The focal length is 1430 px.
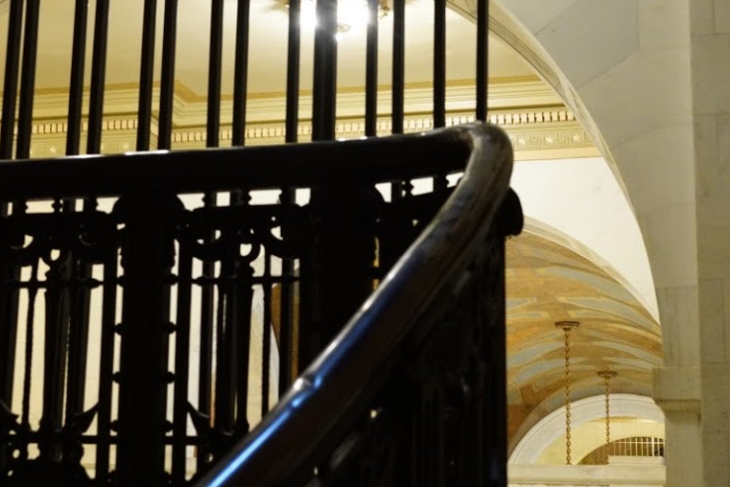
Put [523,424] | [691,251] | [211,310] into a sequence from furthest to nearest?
[523,424], [691,251], [211,310]

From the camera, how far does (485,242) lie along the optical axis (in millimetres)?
2598

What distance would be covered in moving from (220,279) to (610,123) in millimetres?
4255

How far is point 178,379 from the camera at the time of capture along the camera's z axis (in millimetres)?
3209

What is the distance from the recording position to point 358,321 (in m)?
1.94

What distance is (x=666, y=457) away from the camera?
22.3 feet

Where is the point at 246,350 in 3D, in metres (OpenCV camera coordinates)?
(-0.27, 0.24, 3.26)

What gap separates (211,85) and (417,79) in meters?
10.2

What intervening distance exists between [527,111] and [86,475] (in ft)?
33.4

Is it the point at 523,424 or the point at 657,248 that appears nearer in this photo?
the point at 657,248

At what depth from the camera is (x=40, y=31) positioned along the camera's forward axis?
12.9 meters

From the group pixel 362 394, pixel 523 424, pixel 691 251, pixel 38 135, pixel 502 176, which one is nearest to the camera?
pixel 362 394

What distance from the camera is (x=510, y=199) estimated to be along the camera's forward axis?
9.84 ft

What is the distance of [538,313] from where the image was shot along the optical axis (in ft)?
62.0

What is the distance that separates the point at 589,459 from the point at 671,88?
803 inches

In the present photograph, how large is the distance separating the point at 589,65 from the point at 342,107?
254 inches

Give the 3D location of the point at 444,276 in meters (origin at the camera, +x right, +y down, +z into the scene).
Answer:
(0.12, 0.05, 2.13)

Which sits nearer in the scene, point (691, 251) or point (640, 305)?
point (691, 251)

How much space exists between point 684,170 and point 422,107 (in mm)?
6783

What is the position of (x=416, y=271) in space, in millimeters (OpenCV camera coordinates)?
(74, 40, 2071)

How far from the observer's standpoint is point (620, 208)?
12.3m

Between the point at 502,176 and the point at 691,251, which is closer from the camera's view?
the point at 502,176

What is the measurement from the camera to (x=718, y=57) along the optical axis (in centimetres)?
687
